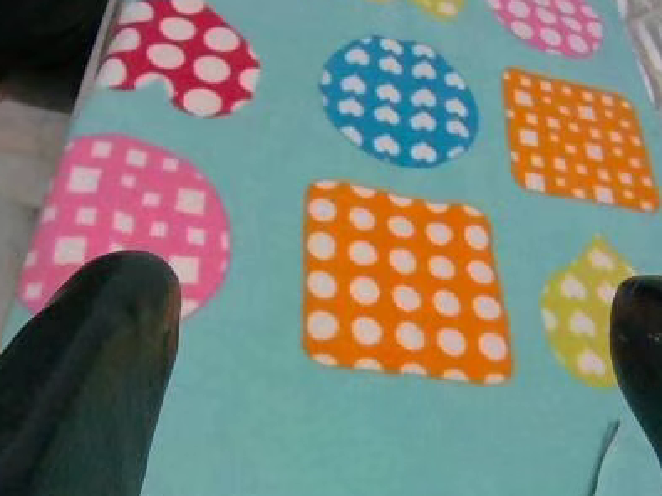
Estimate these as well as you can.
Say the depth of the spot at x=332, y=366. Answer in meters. 0.384 m
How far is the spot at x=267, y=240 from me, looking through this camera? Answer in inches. 16.5 in
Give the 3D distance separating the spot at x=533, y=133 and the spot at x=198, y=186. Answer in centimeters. 28.1 cm
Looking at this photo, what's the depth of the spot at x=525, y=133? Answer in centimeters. 54.6 cm
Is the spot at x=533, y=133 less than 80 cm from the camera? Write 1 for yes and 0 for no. 1
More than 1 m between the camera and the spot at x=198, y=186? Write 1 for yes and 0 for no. 0
